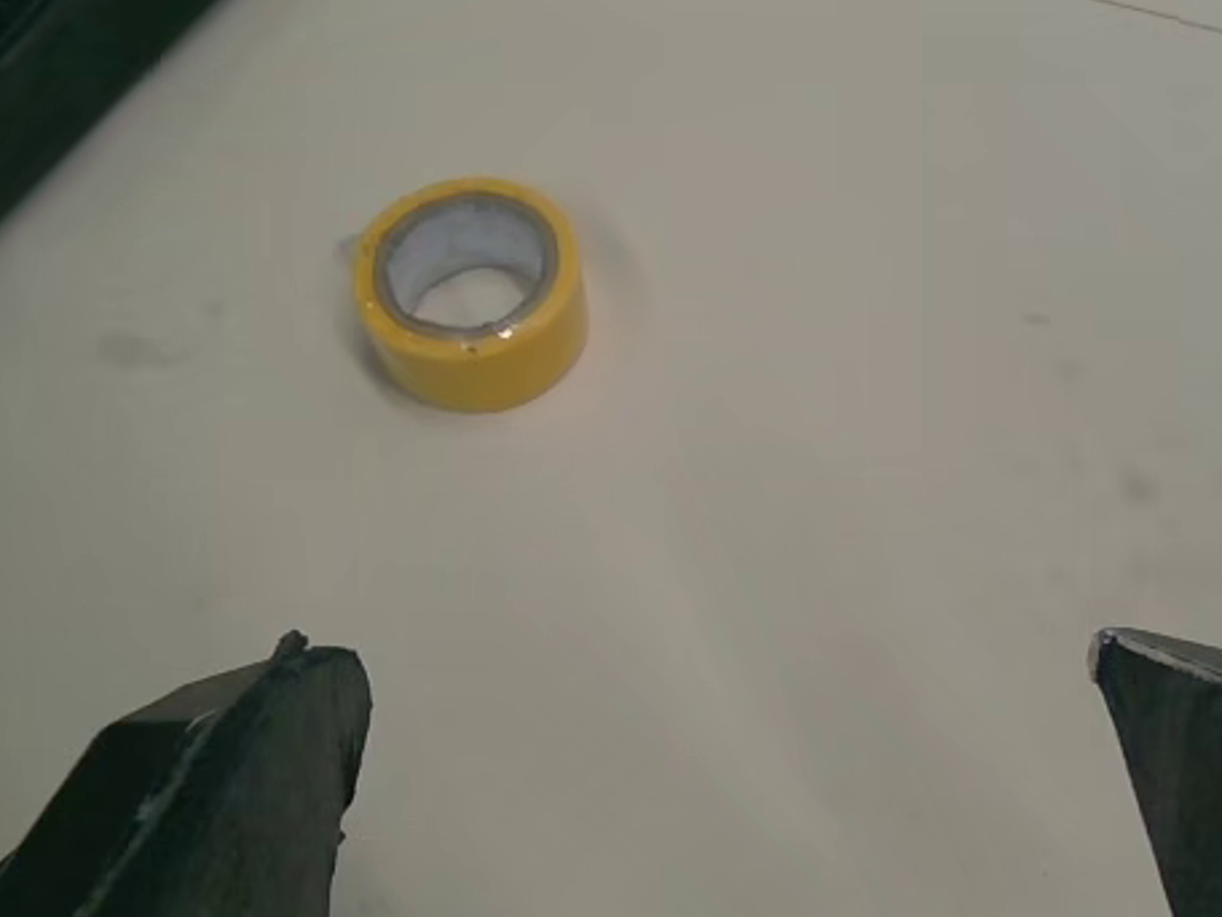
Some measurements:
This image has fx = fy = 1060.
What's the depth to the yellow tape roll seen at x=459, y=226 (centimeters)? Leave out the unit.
21.9
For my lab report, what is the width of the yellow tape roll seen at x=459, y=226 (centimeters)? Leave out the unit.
4.2
